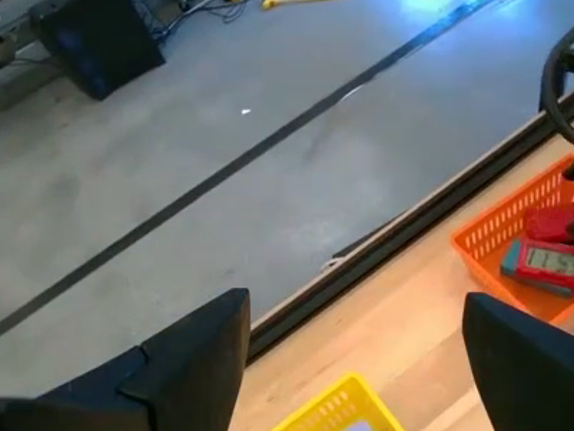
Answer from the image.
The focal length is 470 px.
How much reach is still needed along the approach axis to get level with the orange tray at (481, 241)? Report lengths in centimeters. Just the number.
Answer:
31.4
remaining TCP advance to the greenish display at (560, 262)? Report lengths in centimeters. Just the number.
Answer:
27.1
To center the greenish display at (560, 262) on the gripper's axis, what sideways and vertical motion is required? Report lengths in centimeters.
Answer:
20.5 right, then 10.8 down
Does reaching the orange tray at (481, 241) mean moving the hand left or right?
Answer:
right
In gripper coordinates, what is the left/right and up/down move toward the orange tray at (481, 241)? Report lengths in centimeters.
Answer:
15.0 right, then 10.5 down
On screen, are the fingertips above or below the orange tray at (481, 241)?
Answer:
below
